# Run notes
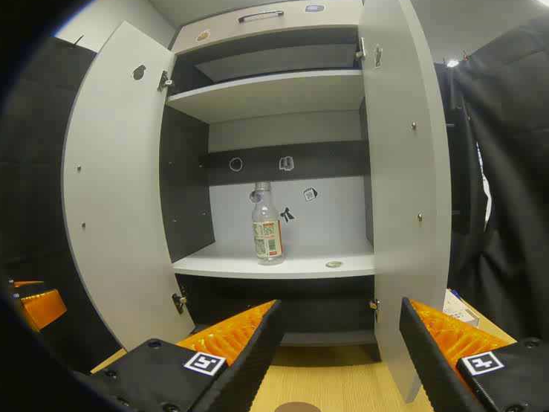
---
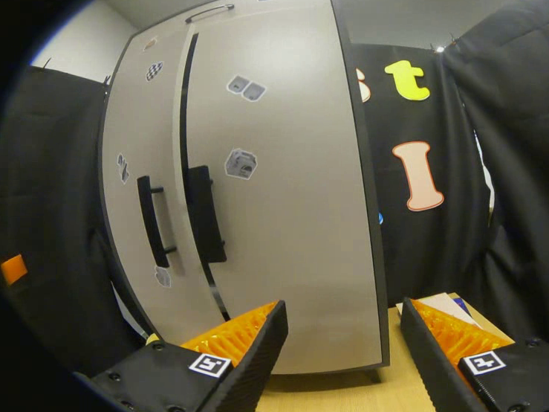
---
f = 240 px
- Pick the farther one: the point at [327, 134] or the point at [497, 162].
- the point at [497, 162]
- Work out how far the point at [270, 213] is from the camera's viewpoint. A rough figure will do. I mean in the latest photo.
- approximately 31 centimetres
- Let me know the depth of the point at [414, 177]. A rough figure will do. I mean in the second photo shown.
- approximately 80 centimetres
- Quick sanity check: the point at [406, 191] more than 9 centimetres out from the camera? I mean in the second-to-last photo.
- yes
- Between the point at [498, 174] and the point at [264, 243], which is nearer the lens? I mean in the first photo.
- the point at [264, 243]
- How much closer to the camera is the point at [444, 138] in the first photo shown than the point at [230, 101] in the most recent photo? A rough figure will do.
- 16 centimetres
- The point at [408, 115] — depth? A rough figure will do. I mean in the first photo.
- approximately 20 centimetres
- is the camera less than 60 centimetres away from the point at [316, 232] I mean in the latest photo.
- yes
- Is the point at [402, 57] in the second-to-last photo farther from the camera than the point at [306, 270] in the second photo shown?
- no
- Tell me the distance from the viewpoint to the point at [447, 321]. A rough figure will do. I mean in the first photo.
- approximately 8 centimetres
